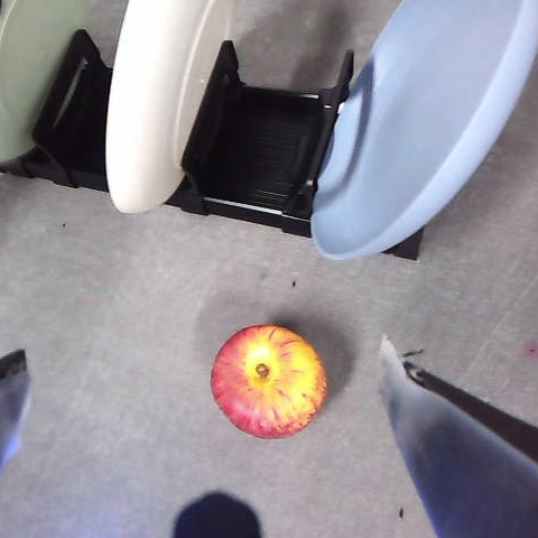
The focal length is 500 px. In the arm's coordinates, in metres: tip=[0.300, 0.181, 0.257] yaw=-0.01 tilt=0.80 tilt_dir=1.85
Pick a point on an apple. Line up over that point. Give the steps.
Apple: at (268, 380)
Going straight down, the gripper lands at: (300, 432)
Gap right in the picture: about -0.012 m
Gap up in the picture: about 0.026 m
Picture right, in the arm's axes = (cos(yaw), sin(yaw)) = (cos(-0.01), sin(-0.01)) = (1.000, -0.010)
Picture up, in the arm's axes = (-sin(yaw), cos(yaw)) = (0.010, 1.000)
Move = gap right * picture right + gap up * picture up = -0.012 * (1.000, -0.010) + 0.026 * (0.010, 1.000) = (-0.012, 0.026) m
New position = tip + move = (0.300, 0.181) + (-0.012, 0.026) = (0.288, 0.207) m
Length of the move = sqrt((-0.012)^2 + 0.026^2) = 0.029 m
Lined up before the move (within 0.02 m)? 0.029 >= 0.02, so no
